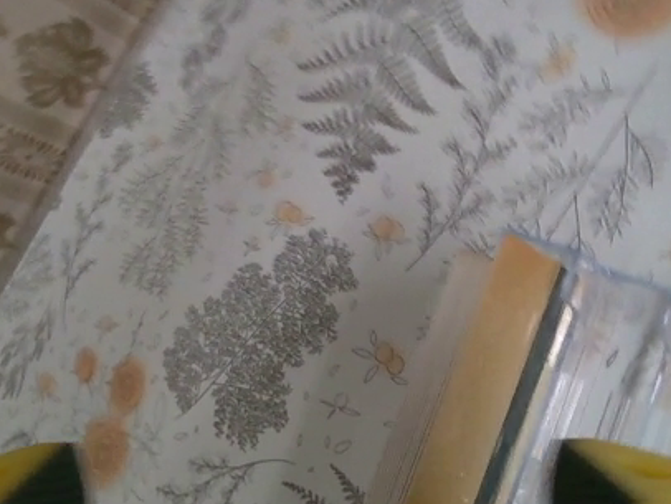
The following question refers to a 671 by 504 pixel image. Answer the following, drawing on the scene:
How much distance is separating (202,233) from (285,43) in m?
0.122

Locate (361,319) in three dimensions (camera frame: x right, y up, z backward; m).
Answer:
(0.012, -0.033, -0.316)

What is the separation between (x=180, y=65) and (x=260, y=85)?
7.0cm

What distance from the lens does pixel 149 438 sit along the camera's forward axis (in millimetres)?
361

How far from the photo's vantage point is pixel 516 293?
0.571 feet

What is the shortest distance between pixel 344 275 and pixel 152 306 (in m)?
0.128

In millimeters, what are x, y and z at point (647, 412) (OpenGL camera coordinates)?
(119, -61, -253)

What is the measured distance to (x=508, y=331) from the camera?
6.90 inches

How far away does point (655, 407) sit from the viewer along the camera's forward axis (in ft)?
0.825

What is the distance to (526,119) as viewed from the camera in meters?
0.298

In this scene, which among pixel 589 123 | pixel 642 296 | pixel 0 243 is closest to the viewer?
pixel 642 296

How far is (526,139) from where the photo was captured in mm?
296

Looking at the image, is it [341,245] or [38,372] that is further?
[38,372]

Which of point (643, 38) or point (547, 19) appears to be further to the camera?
point (547, 19)

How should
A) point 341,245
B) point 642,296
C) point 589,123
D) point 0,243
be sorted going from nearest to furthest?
1. point 642,296
2. point 589,123
3. point 341,245
4. point 0,243

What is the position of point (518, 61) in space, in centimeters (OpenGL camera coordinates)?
(8.6, 9.0, -30.6)

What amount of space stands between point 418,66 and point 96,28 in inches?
9.69

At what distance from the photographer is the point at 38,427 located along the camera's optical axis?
405 mm

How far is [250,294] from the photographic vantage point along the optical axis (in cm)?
35.0

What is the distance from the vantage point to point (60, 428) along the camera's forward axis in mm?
396

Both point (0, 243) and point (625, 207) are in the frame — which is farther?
point (0, 243)

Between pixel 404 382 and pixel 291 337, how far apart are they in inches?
2.56

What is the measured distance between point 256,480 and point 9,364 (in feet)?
0.708
